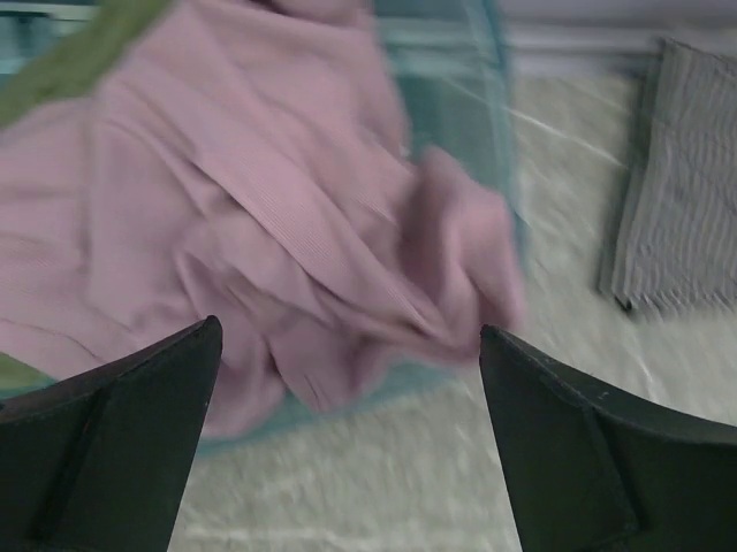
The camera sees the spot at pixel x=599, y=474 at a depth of 7.3 cm.
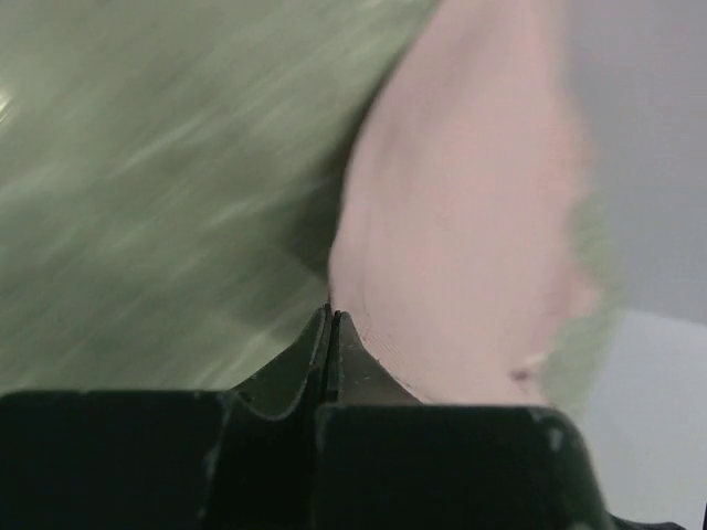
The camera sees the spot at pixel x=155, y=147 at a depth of 19.7 cm.
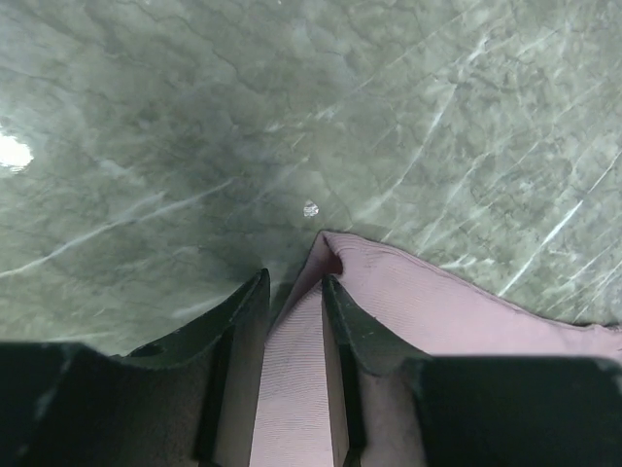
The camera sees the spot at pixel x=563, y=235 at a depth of 22.8 cm.
